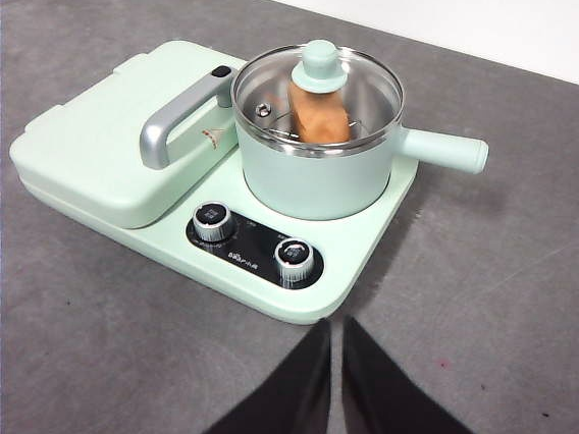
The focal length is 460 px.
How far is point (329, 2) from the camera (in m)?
0.805
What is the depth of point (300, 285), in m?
0.384
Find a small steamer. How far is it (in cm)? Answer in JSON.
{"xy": [317, 174], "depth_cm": 38.8}
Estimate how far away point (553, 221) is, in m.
0.519
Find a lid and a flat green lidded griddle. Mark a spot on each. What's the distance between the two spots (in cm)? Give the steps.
Lid: pixel (318, 82), depth: about 39.6 cm
Flat green lidded griddle: pixel (93, 144), depth: about 43.8 cm
Difference in the image plane: about 22.0 cm
Depth difference = 43.8 - 39.6 = 4.2 cm
Distance = sqrt(difference in the image plane^2 + depth difference^2) = sqrt(22.0^2 + 4.2^2) = 22.4 cm
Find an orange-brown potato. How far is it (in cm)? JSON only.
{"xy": [318, 122], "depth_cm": 41.5}
